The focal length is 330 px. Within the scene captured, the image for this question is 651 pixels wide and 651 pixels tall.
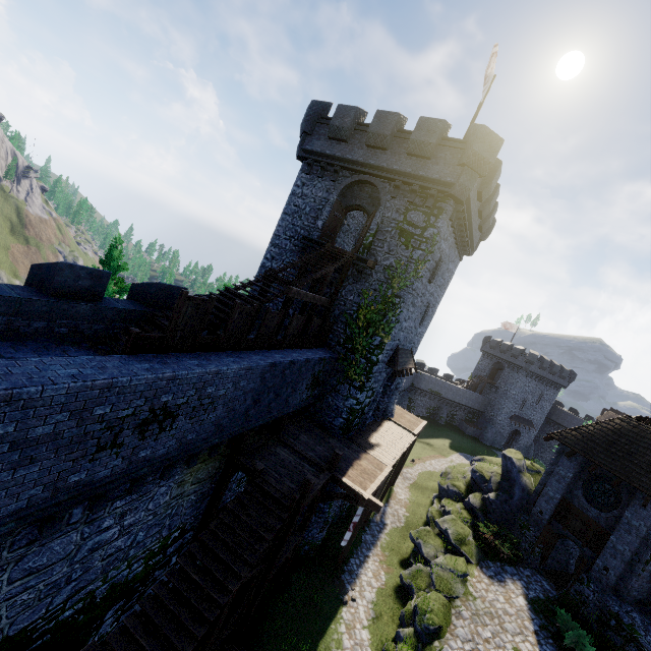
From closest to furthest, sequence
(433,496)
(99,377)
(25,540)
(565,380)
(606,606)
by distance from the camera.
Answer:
(99,377)
(25,540)
(606,606)
(433,496)
(565,380)

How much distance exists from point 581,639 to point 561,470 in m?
8.16

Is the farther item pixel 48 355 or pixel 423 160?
pixel 423 160

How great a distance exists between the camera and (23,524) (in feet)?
19.3

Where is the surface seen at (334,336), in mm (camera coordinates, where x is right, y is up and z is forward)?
(493, -609, 18562)

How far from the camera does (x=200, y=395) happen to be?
28.6 feet

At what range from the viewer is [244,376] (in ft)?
33.8

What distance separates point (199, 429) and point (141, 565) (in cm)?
571

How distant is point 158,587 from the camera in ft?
28.6

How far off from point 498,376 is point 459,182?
57.4 m

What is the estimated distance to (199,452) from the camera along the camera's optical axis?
404 inches

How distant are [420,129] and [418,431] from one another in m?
19.8

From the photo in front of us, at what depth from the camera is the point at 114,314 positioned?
9.99m

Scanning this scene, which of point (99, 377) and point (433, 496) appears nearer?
point (99, 377)

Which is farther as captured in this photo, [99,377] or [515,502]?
[515,502]

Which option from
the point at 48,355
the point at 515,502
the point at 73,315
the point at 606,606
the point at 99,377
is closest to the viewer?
the point at 99,377

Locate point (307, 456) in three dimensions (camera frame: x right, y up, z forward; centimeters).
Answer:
(-79, -580, 1445)

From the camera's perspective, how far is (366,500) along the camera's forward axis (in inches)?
524

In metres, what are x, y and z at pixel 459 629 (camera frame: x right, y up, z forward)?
(5.93, -13.47, 14.44)

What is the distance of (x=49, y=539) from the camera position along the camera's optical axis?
23.2ft

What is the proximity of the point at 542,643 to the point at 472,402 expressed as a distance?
44857 millimetres

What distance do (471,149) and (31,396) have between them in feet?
59.0

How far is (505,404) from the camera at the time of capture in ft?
181
